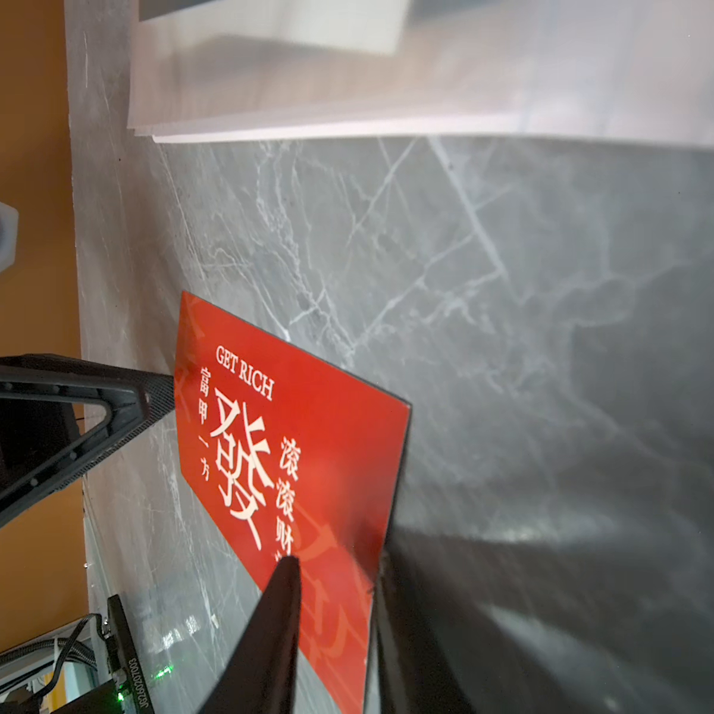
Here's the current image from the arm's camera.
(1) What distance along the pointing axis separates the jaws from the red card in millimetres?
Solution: The red card: 39 mm.
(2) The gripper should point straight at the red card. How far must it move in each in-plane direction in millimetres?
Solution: Just 15 mm to the left and 9 mm up.
